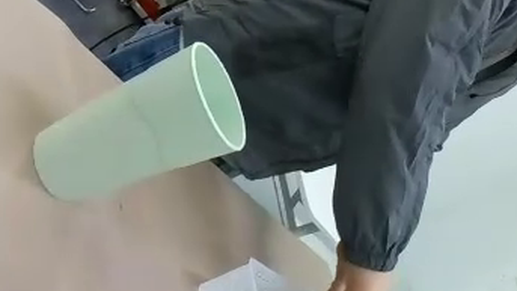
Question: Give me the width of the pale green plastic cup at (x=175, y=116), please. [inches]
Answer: 2.9 in

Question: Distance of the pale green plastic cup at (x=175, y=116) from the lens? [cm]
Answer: 37.3 cm

